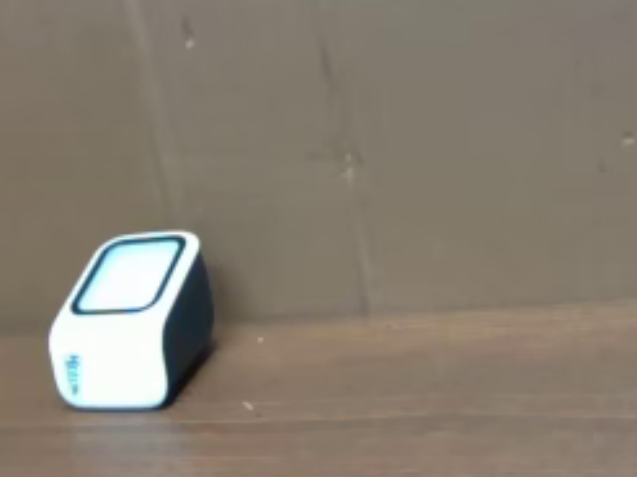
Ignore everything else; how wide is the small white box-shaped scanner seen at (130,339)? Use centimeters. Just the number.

11.3

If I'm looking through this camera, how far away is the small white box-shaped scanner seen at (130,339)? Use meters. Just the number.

0.562

